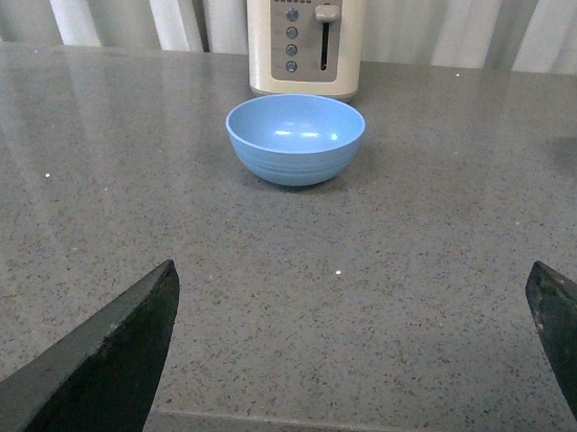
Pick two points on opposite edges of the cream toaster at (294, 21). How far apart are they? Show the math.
Physical span: about 14.5 cm
Edges: (247, 17), (364, 27)
Apparent span = sqrt((364 - 247)^2 + (27 - 17)^2) = 117 px
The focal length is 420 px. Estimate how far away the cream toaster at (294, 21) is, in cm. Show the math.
Depth = focal length * physical span / apparent span = 420 * 14.5 / 117 = 52.1 cm
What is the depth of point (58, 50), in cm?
76.5
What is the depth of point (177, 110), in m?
0.558
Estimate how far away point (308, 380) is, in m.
0.238
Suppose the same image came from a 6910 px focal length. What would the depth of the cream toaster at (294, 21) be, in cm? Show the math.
Depth = focal length * physical span / apparent span = 6910 * 14.5 / 117 = 856.4 cm
